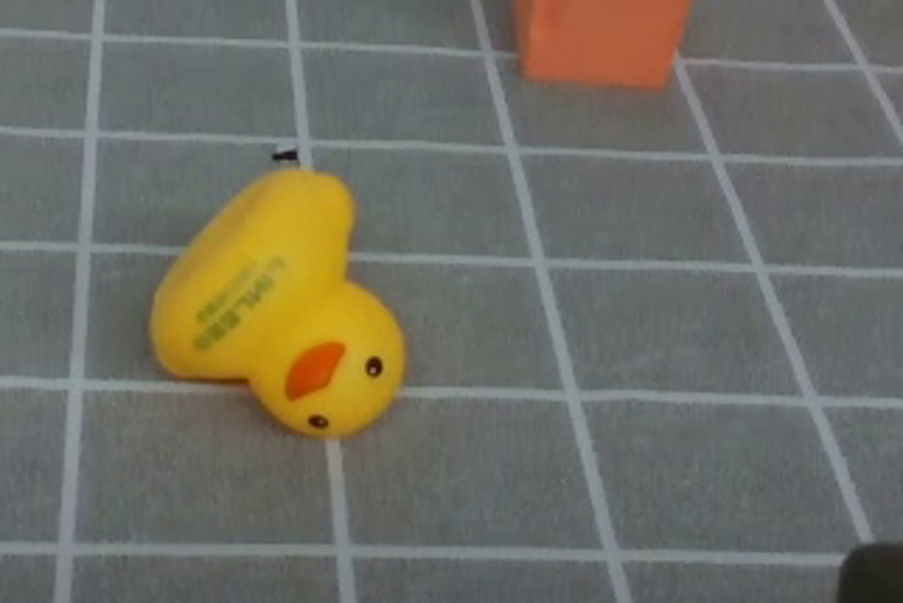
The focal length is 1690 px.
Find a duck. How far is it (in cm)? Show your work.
Pixel: (253, 307)
Endpoints: (189, 245), (406, 346)
Size in pixels = sqrt((406 - 189)^2 + (346 - 245)^2) = 239 px
Actual size ≈ 4.5 cm
Depth = focal length * actual size / size in pixels = 1690 * 4.5 / 239 = 31.8 cm
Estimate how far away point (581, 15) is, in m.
0.408
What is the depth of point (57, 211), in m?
0.369
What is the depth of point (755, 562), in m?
0.310
